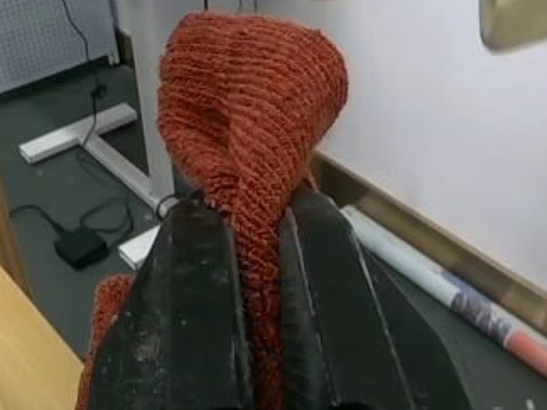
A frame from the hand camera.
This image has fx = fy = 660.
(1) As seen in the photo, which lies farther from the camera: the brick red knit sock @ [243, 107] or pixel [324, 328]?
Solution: Probably the brick red knit sock @ [243, 107].
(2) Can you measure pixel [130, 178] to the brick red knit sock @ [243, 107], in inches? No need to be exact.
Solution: That's roughly 53in.
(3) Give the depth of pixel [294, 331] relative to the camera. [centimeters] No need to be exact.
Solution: Depth: 7cm.
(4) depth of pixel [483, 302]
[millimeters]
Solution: Its depth is about 1102mm.
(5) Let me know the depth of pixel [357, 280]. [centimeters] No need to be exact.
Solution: I'd estimate 7cm.
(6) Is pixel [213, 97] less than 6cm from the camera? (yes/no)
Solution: no
